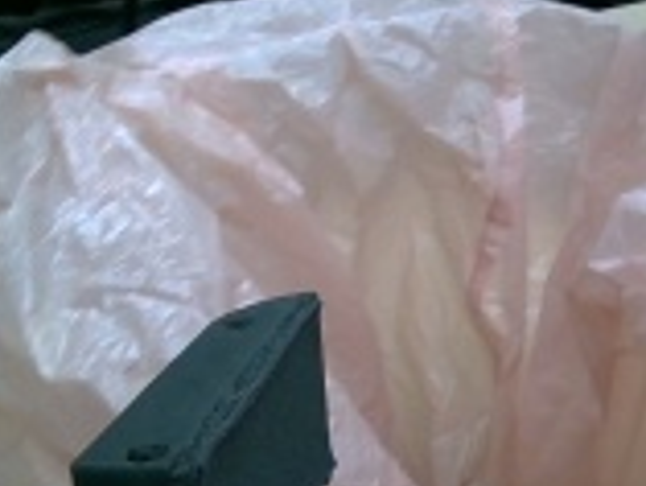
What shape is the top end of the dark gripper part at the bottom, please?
Wedge-like, with a slanted edge
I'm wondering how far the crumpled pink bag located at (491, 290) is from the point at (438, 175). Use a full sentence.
A string stretched from the point at (438, 175) to the crumpled pink bag located at (491, 290) would measure 3 centimetres.
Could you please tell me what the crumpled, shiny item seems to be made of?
Thin plastic film
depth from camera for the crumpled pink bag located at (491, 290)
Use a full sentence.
The crumpled pink bag located at (491, 290) lies at roughly 21 centimetres from the camera.
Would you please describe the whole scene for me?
A pale pink, wrinkled and slightly see-through sheet or bag fills most of the view, with light glinting off its creases. A dark, angular gripper finger rises from the bottom edge in front of it. The background along the top corners is mostly dark, and the image is a little blurry.
